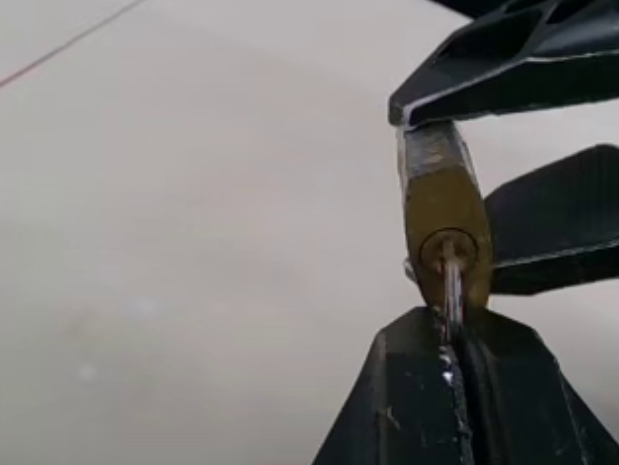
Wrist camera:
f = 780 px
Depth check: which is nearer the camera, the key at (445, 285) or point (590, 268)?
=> The key at (445, 285), I think.
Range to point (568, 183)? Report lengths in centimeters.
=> Roughly 13.6 cm.
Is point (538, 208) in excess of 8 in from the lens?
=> No
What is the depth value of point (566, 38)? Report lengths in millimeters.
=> It's roughly 103 mm from the lens.
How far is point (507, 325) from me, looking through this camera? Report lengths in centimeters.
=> Estimated at 8.5 cm.
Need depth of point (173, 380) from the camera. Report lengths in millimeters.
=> Approximately 226 mm.
